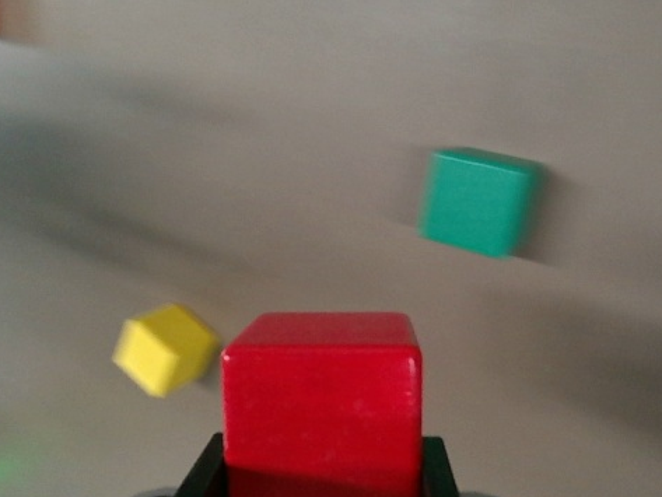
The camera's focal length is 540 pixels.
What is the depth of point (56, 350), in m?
0.56
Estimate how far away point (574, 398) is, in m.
0.33
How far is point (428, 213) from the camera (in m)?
0.29
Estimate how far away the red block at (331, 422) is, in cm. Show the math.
Real size ~ 4.9 cm
Edges: (224, 422), (420, 422)
Size in pixels = 420 - 224 = 196 px
Distance from the camera = focal length * real size / size in pixels = 540 * 4.9 / 196 = 13.5 cm
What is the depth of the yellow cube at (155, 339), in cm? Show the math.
Real size ~ 7.4 cm
Edges: (131, 317), (196, 377)
Size in pixels = sqrt((196 - 131)**2 + (377 - 317)**2) = 88 px
Distance from the camera = focal length * real size / size in pixels = 540 * 7.4 / 88 = 45.4 cm
